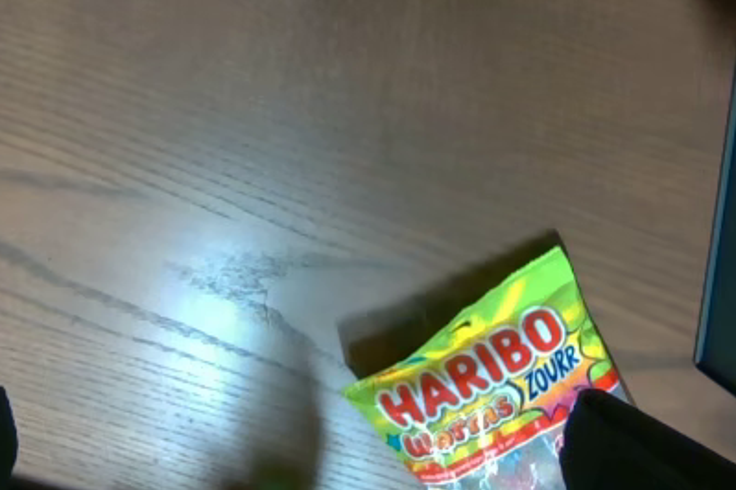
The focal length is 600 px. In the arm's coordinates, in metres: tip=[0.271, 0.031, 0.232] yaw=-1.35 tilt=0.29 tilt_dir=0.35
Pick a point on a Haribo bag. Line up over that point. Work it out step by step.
Haribo bag: at (498, 400)
Where the gripper would land: (297, 195)
Gap right in the picture ≈ 0.112 m
Gap up in the picture ≈ -0.107 m
Picture right, in the arm's axes = (cos(yaw), sin(yaw)) = (cos(-1.35), sin(-1.35)) = (0.219, -0.976)
Picture up, in the arm's axes = (-sin(yaw), cos(yaw)) = (0.976, 0.219)
Move = gap right · picture right + gap up · picture up = 0.112 · (0.219, -0.976) + (-0.107) · (0.976, 0.219) = (-0.080, -0.133) m
New position = tip + move = (0.271, 0.031) + (-0.080, -0.133) = (0.191, -0.102) m
Distance to move = √((-0.080)² + (-0.133)²) = 0.155 m
Already lined up (within 0.02 m)? 0.155 ≥ 0.02, so no
